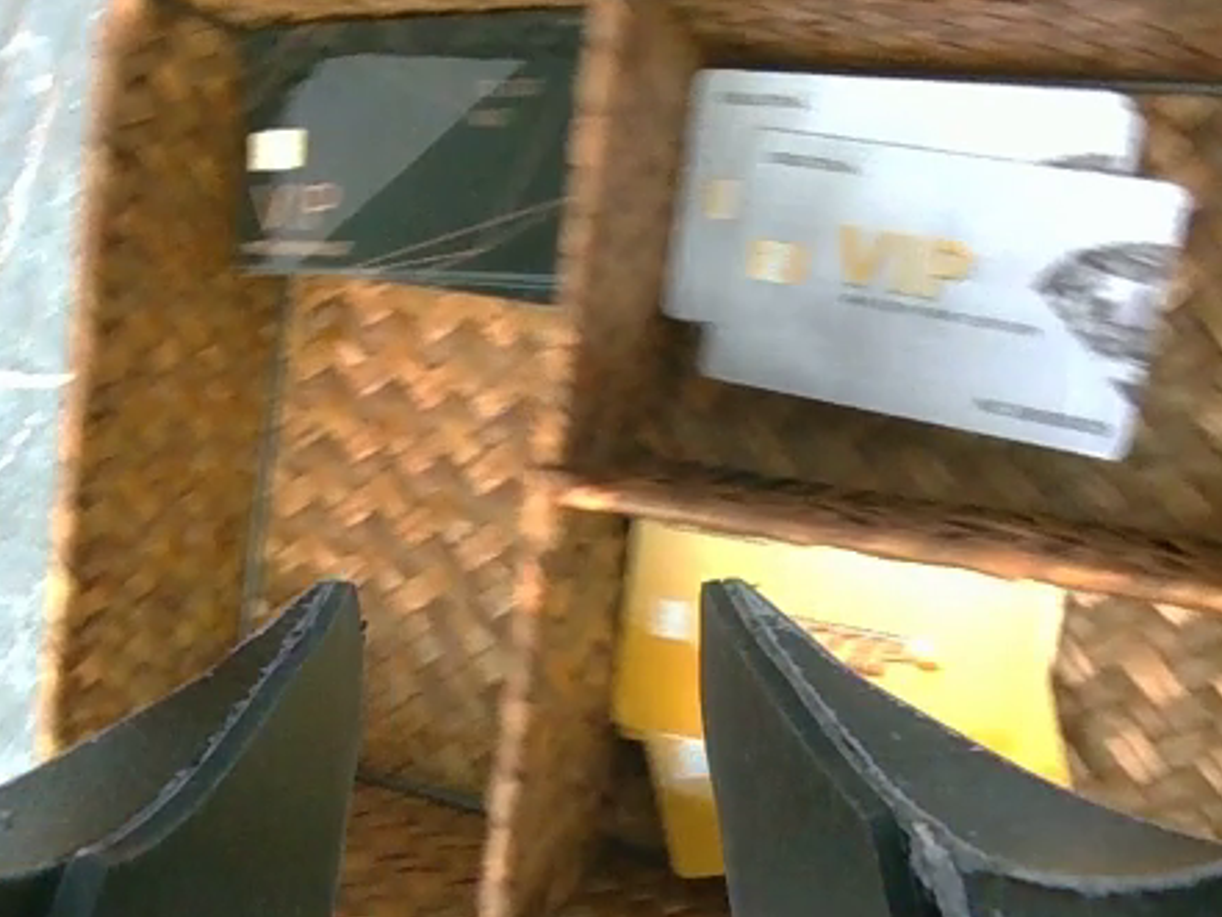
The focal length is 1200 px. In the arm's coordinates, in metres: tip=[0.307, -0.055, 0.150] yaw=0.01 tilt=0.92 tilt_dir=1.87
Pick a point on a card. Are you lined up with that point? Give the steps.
Card: pixel (949, 275)
Going straight down, the gripper lands at: (748, 532)
Offset right in the image ≈ 0.046 m
Offset up in the image ≈ 0.055 m
Image right, in the arm's axes = (cos(yaw), sin(yaw)) = (cos(0.01), sin(0.01)) = (1.000, 0.010)
Image up, in the arm's axes = (-sin(yaw), cos(yaw)) = (-0.010, 1.000)
Move = offset right · image right + offset up · image up = 0.046 · (1.000, 0.010) + 0.055 · (-0.010, 1.000) = (0.045, 0.055) m
New position = tip + move = (0.307, -0.055) + (0.045, 0.055) = (0.352, 0.000) m
Distance to move = √(0.045² + 0.055²) = 0.071 m
Lined up (within 0.02 m)? 0.071 ≥ 0.02, so no
